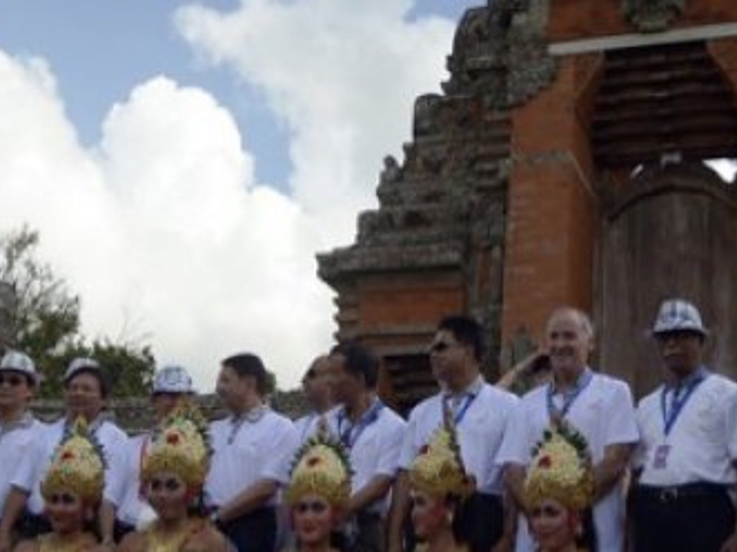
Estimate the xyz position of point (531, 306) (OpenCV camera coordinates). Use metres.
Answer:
(1.71, 0.32, 13.78)

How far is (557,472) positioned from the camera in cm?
545

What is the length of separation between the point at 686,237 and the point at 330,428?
28.0ft

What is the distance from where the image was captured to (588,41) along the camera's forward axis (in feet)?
47.1

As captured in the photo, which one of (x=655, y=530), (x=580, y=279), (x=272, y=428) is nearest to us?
(x=655, y=530)

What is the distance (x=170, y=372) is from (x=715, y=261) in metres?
8.36

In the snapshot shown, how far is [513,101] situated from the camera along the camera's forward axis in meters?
14.5

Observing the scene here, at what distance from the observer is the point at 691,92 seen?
14.3 m

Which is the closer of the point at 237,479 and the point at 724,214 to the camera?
the point at 237,479

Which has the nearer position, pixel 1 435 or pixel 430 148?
pixel 1 435

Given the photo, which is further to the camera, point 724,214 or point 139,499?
point 724,214

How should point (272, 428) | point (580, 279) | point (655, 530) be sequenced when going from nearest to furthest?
1. point (655, 530)
2. point (272, 428)
3. point (580, 279)

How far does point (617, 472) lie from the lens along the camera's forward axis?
586 centimetres

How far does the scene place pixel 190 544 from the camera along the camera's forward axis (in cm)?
628

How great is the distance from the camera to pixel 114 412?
13.5 metres

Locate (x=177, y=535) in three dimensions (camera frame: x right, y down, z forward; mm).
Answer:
(-906, 1230, 6326)

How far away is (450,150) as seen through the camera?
1574 centimetres

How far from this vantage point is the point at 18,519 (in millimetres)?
7285

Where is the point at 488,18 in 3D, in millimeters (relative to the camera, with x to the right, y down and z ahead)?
(1462, -3125, 15838)

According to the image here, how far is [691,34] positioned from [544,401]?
8755 mm

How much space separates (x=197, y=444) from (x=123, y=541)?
58cm

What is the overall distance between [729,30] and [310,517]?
9.54m

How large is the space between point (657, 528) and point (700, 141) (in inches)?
377
